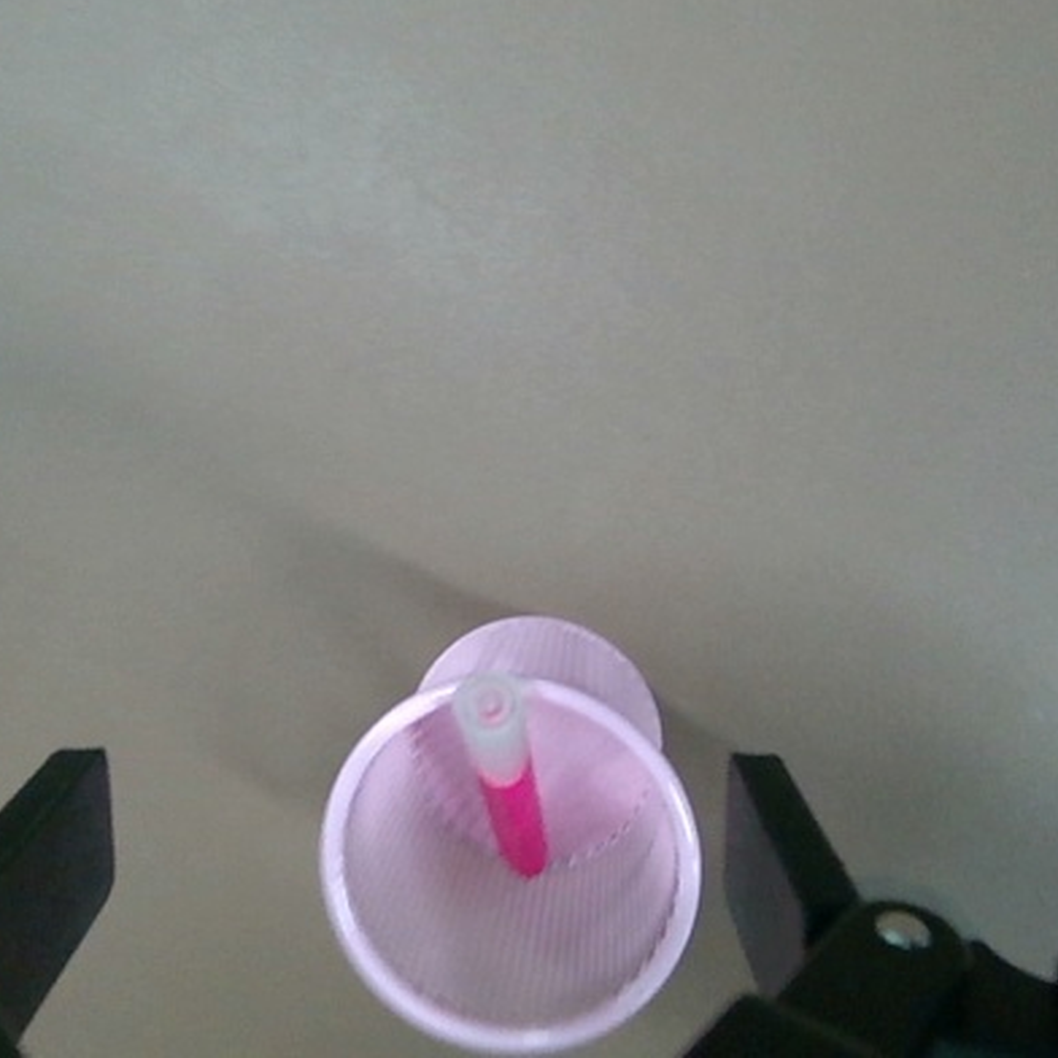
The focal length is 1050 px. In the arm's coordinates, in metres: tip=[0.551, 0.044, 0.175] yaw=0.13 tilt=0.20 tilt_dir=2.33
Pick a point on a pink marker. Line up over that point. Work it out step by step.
Pink marker: pixel (487, 705)
Spot straight below the gripper: (477, 723)
Gap right in the image: about 0.002 m
Gap up in the image: about 0.003 m
Image right, in the arm's axes = (cos(yaw), sin(yaw)) = (cos(0.13), sin(0.13)) = (0.992, 0.130)
Image up, in the arm's axes = (-sin(yaw), cos(yaw)) = (-0.130, 0.992)
Move = gap right * image right + gap up * image up = 0.002 * (0.992, 0.130) + 0.003 * (-0.130, 0.992) = (0.002, 0.003) m
Goal = tip + move = (0.551, 0.044) + (0.002, 0.003) = (0.553, 0.047) m
Length of the move = sqrt(0.002^2 + 0.003^2) = 0.004 m
Lined up before moving (within 0.02 m)? 0.004 < 0.02, so yes
